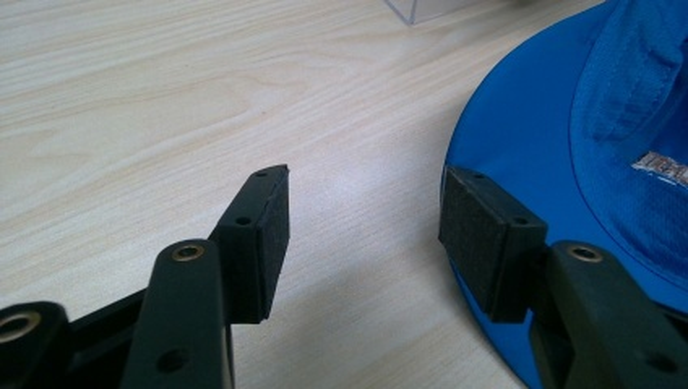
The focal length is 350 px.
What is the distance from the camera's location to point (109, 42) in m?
0.193

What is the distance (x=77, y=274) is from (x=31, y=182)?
0.170 ft

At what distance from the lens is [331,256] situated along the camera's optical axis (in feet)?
0.455

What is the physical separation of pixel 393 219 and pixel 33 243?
0.142 meters

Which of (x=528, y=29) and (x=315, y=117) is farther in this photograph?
(x=528, y=29)

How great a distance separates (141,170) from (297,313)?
9.4 cm

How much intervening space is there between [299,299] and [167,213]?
66mm

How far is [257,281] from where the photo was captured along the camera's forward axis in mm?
79

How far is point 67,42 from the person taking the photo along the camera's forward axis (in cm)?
19.2

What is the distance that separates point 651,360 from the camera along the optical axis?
0.154 feet

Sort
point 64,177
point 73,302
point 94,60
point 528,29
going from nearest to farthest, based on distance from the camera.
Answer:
point 73,302 < point 64,177 < point 94,60 < point 528,29

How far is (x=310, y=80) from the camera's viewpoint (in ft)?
0.604

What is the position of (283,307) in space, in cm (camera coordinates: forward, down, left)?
(12.9, 4.1, 2.2)

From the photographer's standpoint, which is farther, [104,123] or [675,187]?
[104,123]

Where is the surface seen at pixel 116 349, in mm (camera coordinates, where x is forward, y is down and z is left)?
(64, 28, 42)

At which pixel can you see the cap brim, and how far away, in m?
(550,162), 0.136 m

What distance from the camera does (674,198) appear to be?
13.1 cm

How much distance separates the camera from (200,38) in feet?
0.646
